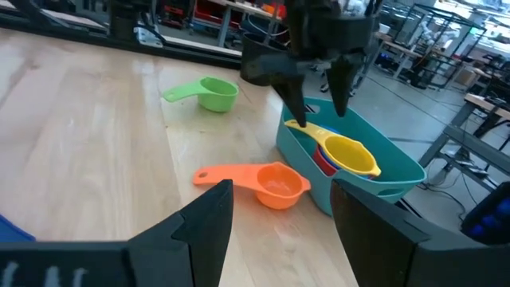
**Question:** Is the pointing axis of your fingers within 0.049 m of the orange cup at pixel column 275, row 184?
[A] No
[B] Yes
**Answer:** [A] No

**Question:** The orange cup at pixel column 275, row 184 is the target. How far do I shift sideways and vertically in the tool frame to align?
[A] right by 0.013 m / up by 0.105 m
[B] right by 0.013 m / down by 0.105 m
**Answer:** [B] right by 0.013 m / down by 0.105 m

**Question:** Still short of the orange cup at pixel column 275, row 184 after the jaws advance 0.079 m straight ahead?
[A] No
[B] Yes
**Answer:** [B] Yes

